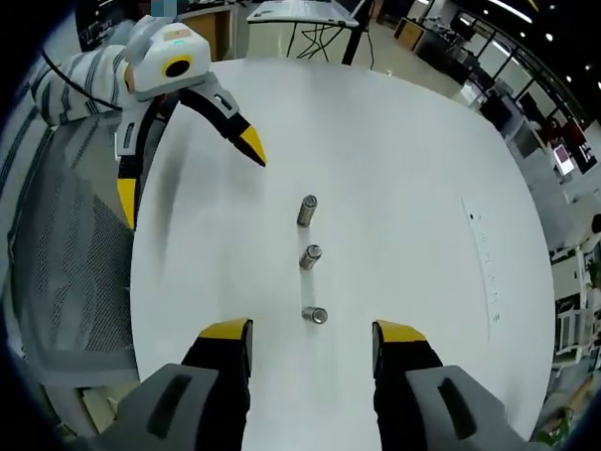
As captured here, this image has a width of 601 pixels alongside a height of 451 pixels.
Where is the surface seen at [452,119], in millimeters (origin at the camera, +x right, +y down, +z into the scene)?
(464, -334, 464)

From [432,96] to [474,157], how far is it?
0.258 m

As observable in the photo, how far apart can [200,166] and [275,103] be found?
189 mm

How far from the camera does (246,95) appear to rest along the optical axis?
0.354 m

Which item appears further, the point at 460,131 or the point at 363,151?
the point at 460,131

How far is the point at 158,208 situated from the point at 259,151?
0.167m

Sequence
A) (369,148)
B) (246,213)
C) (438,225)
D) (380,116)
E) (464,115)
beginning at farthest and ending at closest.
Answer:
(464,115), (380,116), (369,148), (438,225), (246,213)

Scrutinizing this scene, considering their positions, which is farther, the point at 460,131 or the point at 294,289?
the point at 460,131

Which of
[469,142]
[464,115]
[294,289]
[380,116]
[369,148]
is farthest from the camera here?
[464,115]

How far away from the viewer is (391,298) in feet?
0.801

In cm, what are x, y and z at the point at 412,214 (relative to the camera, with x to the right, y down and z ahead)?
(17.6, -1.9, 29.8)

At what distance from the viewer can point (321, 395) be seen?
0.615ft

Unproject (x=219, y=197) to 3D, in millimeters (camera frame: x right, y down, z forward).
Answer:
(-109, -38, 266)

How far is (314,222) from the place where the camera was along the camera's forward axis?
27.0 centimetres

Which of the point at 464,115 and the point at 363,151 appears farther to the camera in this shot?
the point at 464,115

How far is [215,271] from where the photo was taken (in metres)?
0.229

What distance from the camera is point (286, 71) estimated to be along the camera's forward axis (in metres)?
0.410

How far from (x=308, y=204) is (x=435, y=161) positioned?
33.0 cm

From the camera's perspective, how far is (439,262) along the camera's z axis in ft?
0.898

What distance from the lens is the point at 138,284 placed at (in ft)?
0.676

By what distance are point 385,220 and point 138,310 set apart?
1.191 ft

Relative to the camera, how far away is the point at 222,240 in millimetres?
245

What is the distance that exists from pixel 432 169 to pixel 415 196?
0.099 metres
